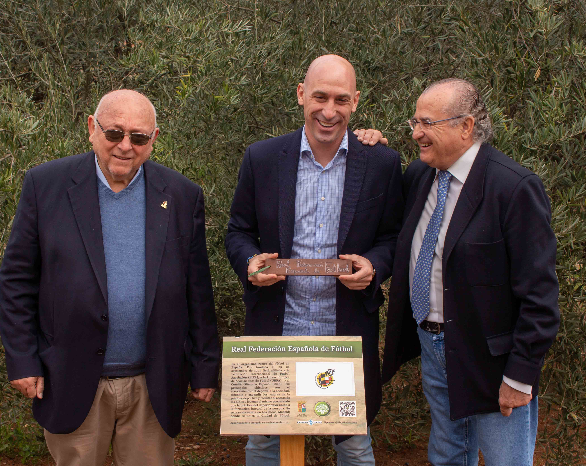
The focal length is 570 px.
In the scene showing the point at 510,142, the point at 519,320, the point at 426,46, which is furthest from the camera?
the point at 426,46

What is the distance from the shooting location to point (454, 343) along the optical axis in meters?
3.02

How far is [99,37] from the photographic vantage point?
6013 mm

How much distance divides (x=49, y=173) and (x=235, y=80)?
184cm

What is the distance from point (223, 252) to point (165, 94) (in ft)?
4.94

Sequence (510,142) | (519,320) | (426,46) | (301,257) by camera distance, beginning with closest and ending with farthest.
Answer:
(519,320) → (301,257) → (510,142) → (426,46)

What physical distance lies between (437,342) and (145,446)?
174 cm

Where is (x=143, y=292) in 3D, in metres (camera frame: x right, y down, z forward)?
(-0.80, 0.32, 3.03)

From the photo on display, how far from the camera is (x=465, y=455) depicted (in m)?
3.37

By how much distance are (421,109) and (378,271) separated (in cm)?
93

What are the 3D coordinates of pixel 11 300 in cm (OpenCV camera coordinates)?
(-144, 35, 290)

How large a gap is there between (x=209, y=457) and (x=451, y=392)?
2823mm

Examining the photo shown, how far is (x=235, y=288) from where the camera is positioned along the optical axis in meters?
4.43

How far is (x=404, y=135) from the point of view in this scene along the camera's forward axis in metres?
4.25

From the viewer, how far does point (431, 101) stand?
10.0 ft

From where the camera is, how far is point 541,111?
3926 mm

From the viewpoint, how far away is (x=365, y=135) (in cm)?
354

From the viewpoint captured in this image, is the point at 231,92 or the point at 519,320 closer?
the point at 519,320

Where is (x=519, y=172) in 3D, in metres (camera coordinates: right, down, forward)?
(1.16, -0.31, 2.92)

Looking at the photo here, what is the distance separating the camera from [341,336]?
9.51 ft

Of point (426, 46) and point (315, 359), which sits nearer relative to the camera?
point (315, 359)

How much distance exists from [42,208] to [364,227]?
70.3 inches

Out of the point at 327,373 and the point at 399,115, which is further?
the point at 399,115
